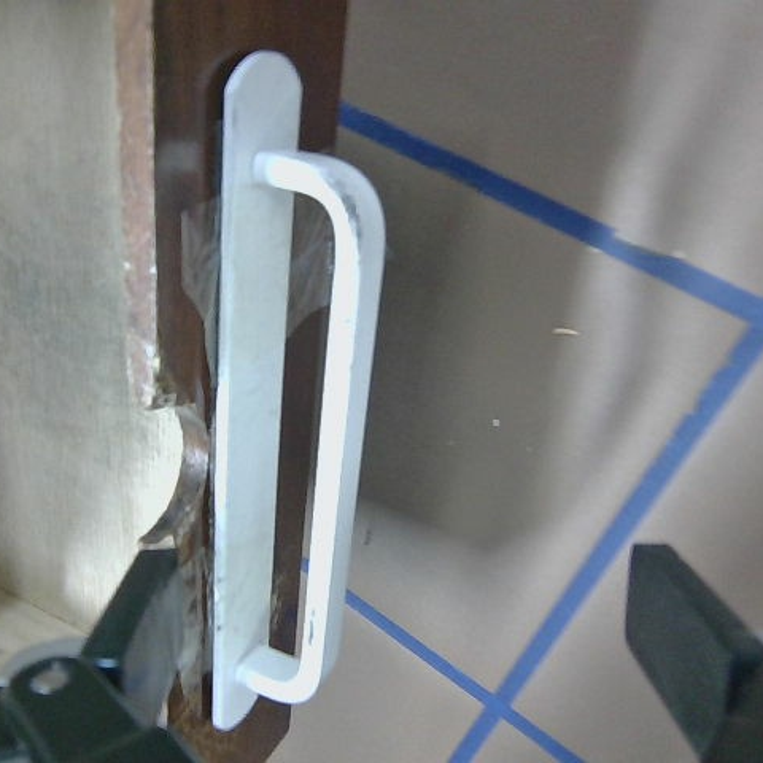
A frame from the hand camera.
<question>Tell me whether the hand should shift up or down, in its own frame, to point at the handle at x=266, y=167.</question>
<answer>Move the gripper up.</answer>
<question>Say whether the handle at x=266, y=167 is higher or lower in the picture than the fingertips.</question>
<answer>In the picture, the handle at x=266, y=167 appears higher than the fingertips.</answer>
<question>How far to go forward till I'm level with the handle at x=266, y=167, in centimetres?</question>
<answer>Roughly 2.6 centimetres.</answer>
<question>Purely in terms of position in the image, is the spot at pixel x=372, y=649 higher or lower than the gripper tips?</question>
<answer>The spot at pixel x=372, y=649 is lower in the image.</answer>
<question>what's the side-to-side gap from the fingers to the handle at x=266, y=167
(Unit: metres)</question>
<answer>0.031 metres to the left or so.</answer>
